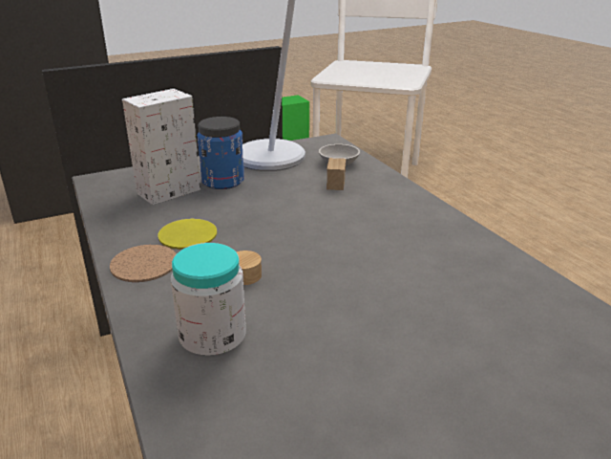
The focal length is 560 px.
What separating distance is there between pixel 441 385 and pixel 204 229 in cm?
42.2

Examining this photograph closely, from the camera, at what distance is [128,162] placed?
1.372 m

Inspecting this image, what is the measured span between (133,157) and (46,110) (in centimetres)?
133.0

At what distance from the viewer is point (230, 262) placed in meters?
0.565

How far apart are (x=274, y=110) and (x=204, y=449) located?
682 mm

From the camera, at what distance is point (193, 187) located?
94.8cm

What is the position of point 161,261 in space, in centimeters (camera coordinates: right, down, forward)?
(-19.5, 4.3, 74.9)

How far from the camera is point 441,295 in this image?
2.271 ft

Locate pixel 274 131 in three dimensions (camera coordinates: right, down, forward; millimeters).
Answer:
(-59, -184, 1051)

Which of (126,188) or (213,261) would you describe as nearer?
(213,261)

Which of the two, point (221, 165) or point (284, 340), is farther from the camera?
point (221, 165)

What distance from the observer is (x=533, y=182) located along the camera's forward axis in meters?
2.502

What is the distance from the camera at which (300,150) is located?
1077mm

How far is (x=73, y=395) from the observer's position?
1.361m

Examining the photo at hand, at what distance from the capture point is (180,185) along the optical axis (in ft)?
3.049

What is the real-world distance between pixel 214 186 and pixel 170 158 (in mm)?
95

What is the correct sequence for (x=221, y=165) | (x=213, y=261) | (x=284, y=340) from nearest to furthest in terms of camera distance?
(x=213, y=261), (x=284, y=340), (x=221, y=165)
